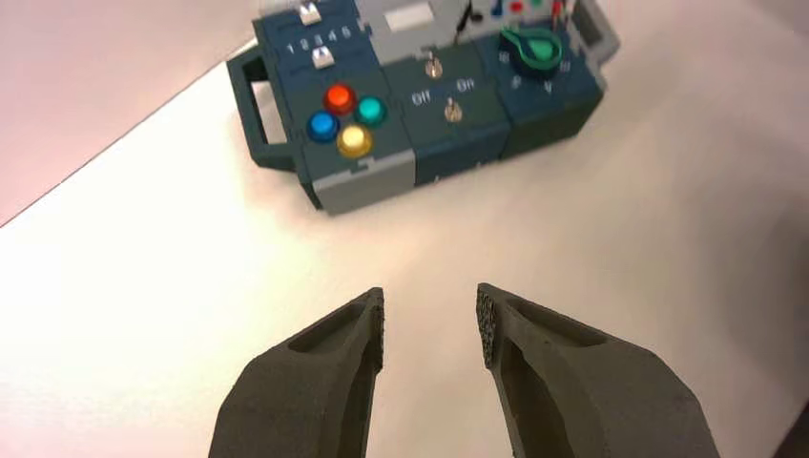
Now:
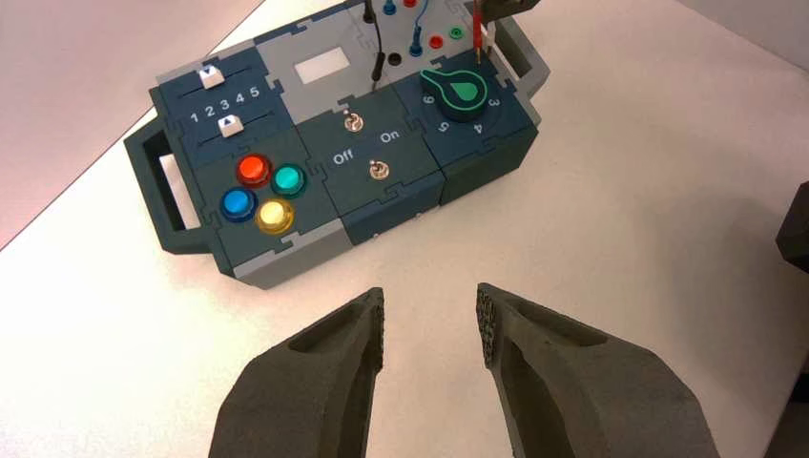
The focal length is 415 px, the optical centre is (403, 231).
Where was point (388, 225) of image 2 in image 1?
[450, 171]
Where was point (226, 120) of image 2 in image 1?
[320, 51]
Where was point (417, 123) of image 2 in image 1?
[492, 76]
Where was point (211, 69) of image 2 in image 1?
[310, 6]
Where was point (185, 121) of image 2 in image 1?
[282, 50]
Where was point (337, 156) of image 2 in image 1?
[416, 96]
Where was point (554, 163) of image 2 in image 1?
[610, 137]
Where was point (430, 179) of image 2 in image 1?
[499, 128]
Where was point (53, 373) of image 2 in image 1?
[134, 264]
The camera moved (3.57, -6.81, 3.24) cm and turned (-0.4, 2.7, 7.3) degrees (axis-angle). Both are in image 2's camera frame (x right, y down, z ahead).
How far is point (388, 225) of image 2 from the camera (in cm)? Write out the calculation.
Same point in image 1: (450, 171)
Lens distortion: small
With the camera's turn undone = (450, 171) rotated by (0.4, -2.7, -7.3) degrees = (422, 164)
Shift in y = 164 - 225 = -61 px
Pixels from centre = 164 - 231 = -67 px
Depth = (focal length * move down - pixels from centre * move ahead) / shift = (415 * (-6.81) - (-67) * 3.24) / (-61) = (-2826.15 - (-217.08)) / (-61) = -2609.07 / (-61) = 42.8 cm
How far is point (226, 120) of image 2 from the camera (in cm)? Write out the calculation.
Same point in image 1: (320, 51)
Lens distortion: small
With the camera's turn undone = (320, 51) rotated by (0.4, -2.7, -7.3) degrees = (276, 59)
Shift in y = 59 - 120 = -61 px
Pixels from centre = 59 - 231 = -172 px
Depth = (focal length * move down - pixels from centre * move ahead) / shift = (415 * (-6.81) - (-172) * 3.24) / (-61) = (-2826.15 - (-557.28)) / (-61) = -2268.87 / (-61) = 37.2 cm
